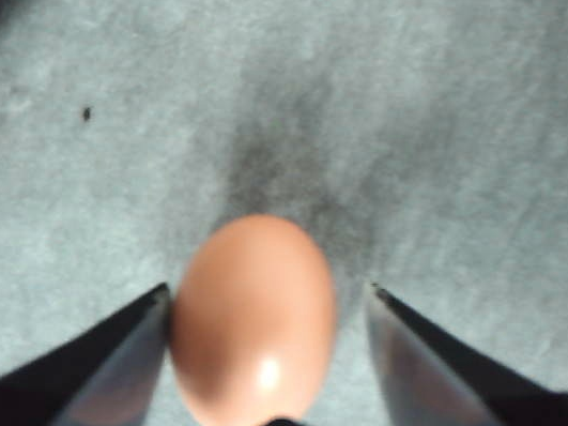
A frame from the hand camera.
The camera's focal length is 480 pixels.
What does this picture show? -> A brownish-orange egg sits on a mottled grey surface between two dark, blurry gripper fingers.
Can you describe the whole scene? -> The camera looks closely at a mottled grey surface with darker smudges and a small dark speck toward the upper left. A smooth brownish-orange egg with a bright highlight lies near the bottom, and the blurry dark tips of a gripper reach in on either side of it.
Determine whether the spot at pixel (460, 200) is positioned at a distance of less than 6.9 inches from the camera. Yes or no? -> Yes.
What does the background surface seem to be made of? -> It looks like a rough, mottled material such as concrete or a felt-like fabric.
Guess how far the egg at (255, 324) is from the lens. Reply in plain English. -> That's 4.4 inches.
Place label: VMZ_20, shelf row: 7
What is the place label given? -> The place label is VMZ_20.
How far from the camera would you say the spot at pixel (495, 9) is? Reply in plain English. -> The spot at pixel (495, 9) sits about 5.2 inches away.
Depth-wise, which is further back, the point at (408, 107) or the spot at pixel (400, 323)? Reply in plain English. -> The point at (408, 107) is deeper.
